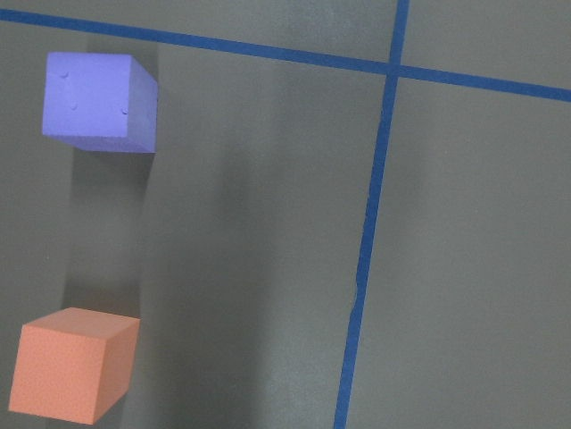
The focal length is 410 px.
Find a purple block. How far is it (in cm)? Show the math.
Location: (100, 102)
Endpoints: (44, 99), (156, 105)
Apparent span = √((156 − 44)² + (105 − 99)²) = 112 px
Actual span ≈ 8.2 cm
Distance = focal length × actual span ÷ apparent span = 410 × 8.2 ÷ 112 = 30.0 cm
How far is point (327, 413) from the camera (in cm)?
34.4
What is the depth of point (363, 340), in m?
0.345
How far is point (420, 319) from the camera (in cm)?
34.5
